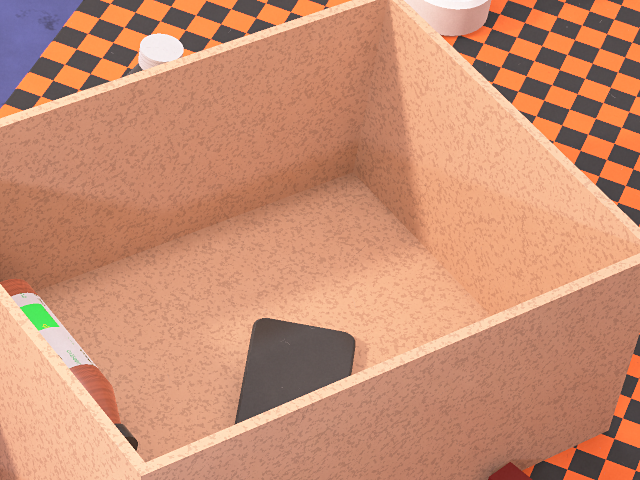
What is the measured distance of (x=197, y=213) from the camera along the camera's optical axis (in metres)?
1.886

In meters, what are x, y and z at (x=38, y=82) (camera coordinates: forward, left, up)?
(1.999, 0.212, 0.119)

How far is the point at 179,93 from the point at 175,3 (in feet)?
1.044

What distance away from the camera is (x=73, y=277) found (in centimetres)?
184.7

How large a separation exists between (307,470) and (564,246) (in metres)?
0.276

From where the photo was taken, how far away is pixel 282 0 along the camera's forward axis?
83.20 inches

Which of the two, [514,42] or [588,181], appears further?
[514,42]

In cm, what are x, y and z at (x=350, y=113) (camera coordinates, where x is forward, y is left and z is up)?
(191.9, -2.2, 9.2)

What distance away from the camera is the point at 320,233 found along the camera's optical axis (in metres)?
1.916

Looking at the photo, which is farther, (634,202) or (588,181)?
(634,202)

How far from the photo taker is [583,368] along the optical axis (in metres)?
1.737

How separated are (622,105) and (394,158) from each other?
0.816 feet

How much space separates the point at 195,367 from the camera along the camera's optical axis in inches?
70.92

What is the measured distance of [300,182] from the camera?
193.7cm

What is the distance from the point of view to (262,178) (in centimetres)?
190.6

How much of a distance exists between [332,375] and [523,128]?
0.212m

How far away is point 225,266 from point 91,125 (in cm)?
17.7

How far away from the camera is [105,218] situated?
182.6 centimetres

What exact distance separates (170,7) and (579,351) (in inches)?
20.91

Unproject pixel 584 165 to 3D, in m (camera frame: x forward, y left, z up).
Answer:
(2.019, -0.201, 0.057)

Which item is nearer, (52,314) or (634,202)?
(52,314)
